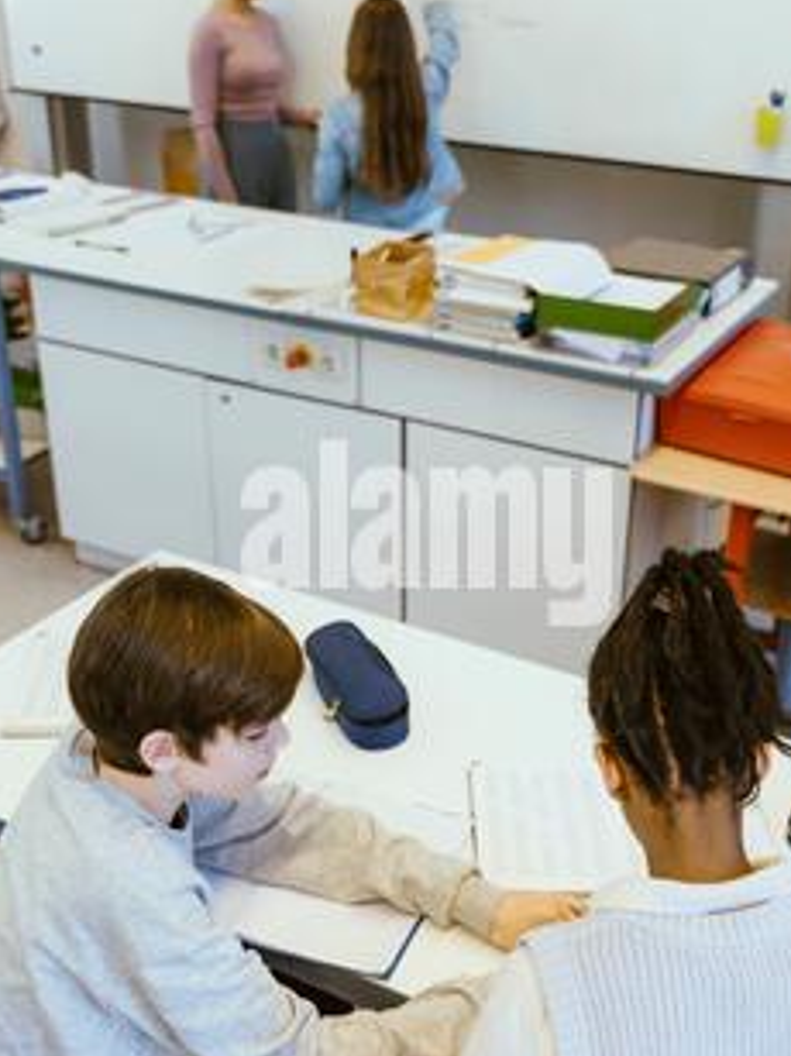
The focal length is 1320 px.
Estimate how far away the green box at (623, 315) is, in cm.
240.6
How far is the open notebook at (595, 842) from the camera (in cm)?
142.4
